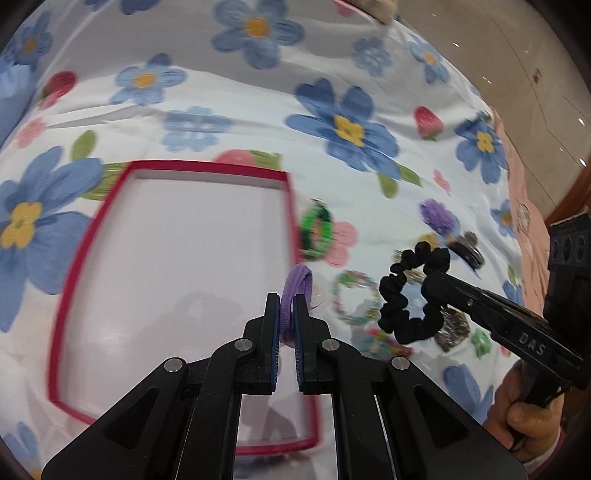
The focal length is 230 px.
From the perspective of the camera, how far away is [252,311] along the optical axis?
0.192m

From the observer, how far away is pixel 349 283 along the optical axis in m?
0.237

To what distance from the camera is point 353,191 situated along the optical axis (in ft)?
1.069

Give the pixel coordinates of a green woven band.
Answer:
[316,231]

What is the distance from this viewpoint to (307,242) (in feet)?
0.825

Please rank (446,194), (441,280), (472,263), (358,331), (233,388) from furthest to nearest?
(446,194), (472,263), (358,331), (441,280), (233,388)

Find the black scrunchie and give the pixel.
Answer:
(410, 292)

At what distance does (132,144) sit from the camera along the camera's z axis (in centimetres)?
26.3

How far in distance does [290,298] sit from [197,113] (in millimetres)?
344

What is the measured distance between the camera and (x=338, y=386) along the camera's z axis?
6.2 centimetres

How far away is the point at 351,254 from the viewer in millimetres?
262

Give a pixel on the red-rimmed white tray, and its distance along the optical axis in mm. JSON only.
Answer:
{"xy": [174, 168], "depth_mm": 254}

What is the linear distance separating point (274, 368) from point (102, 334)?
0.168 metres

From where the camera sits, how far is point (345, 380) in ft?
0.206

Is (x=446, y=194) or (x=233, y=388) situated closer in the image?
(x=233, y=388)

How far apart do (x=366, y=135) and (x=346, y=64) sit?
0.577 feet

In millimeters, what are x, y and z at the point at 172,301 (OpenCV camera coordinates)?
(-98, 51, 178)

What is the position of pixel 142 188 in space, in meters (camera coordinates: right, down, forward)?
(-0.178, -0.068, 0.240)

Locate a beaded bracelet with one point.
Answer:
(353, 295)

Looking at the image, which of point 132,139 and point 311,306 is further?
point 132,139

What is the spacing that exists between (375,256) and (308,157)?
0.184 meters

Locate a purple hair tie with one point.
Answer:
(294, 286)
